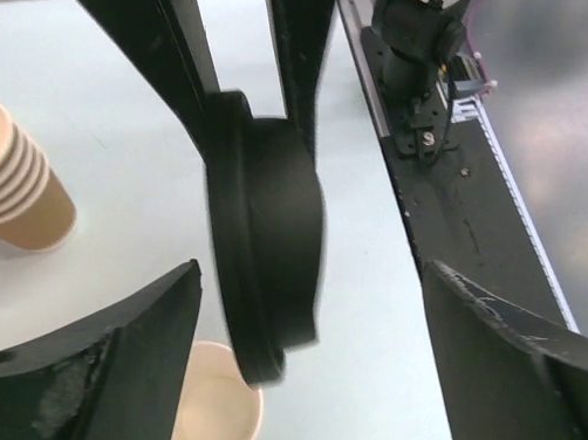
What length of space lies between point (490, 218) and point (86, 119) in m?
0.46

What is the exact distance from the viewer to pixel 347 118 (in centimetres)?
52.5

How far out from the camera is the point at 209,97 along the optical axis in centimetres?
12.9

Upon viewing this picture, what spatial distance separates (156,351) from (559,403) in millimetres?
86

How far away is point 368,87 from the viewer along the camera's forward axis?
542mm

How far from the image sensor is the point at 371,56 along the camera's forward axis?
0.56m

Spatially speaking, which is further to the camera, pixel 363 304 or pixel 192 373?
pixel 363 304

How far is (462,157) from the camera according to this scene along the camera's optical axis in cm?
49.4

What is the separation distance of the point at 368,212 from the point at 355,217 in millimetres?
15

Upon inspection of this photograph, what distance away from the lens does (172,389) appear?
0.408ft

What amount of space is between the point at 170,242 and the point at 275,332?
35.3 cm

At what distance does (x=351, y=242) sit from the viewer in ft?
1.49

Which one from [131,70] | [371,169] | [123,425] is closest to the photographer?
[123,425]

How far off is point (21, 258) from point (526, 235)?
1.634 ft

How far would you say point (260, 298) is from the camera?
113 millimetres

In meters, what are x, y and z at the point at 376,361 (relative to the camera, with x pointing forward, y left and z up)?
(0.403, -0.073, -0.125)

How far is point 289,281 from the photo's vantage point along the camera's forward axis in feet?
0.38

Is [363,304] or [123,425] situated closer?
[123,425]

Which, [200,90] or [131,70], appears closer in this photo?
[200,90]

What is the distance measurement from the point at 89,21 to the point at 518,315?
2.137 feet

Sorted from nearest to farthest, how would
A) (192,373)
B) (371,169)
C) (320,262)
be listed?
(320,262) < (192,373) < (371,169)

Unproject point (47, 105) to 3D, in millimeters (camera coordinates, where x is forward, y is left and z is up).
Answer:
(535, 283, 131)

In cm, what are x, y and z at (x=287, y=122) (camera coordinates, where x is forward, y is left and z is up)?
(13.3, 0.2, 2.8)
